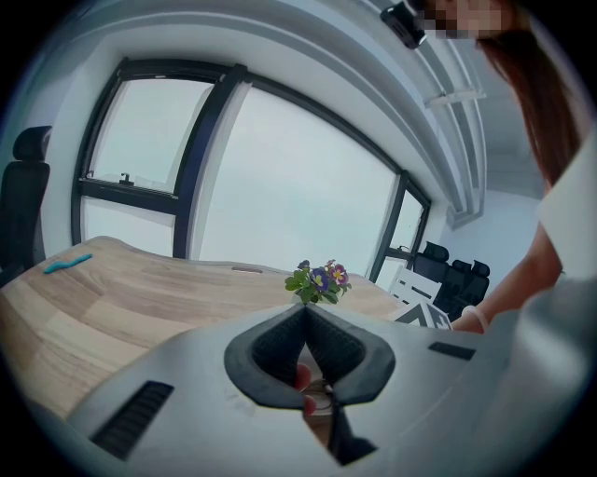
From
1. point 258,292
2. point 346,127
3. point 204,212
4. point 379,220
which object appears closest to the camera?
point 258,292

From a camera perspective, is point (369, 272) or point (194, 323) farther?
point (369, 272)

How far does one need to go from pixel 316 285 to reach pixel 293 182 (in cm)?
73.7

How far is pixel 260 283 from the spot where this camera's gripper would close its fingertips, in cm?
39.0

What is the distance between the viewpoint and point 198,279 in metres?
0.353

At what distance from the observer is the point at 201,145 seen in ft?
1.746

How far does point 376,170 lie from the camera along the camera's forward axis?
3.657 ft

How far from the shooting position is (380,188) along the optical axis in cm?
118.5

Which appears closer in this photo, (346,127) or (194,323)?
(194,323)

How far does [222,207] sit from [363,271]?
54.99 inches

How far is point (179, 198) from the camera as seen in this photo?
55.8 centimetres

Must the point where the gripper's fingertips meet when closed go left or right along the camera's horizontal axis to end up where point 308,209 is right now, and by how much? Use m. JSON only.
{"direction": "right", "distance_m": 0.048}

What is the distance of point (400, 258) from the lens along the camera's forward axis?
1527 mm

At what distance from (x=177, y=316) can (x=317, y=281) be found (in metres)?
0.317

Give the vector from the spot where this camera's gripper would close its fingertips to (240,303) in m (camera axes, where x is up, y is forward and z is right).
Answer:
(-0.120, 0.220, -0.164)

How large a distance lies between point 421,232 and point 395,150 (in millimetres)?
1295

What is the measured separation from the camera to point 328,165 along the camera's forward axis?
0.934 metres

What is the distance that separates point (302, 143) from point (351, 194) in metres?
0.539

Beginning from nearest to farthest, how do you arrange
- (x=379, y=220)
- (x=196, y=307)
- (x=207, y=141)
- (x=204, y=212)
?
1. (x=196, y=307)
2. (x=207, y=141)
3. (x=204, y=212)
4. (x=379, y=220)

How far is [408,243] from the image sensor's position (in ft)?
5.248

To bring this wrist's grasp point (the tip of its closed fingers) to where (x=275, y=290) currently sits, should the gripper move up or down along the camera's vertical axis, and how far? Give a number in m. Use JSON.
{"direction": "down", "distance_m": 0.124}

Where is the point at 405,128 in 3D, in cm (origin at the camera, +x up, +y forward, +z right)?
(79.9, 73.0, 76.8)

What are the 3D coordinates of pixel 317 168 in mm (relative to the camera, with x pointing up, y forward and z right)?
(475, 908, 119)

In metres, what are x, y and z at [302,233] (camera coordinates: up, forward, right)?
(0.025, 0.996, 0.017)

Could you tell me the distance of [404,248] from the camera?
1571 millimetres

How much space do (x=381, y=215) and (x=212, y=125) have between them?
59.31 inches
